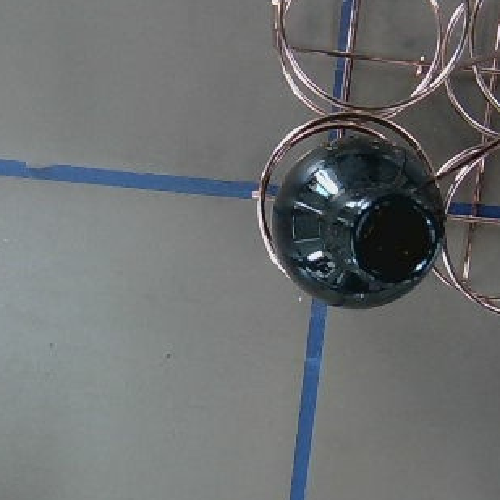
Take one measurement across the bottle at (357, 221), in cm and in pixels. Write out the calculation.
Actual size ≈ 7.0 cm
Opposite edges: (357, 136), (357, 306)
Apparent size = 306 − 136 = 170 px
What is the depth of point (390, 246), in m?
0.212
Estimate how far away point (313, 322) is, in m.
0.476
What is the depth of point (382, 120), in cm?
36.2
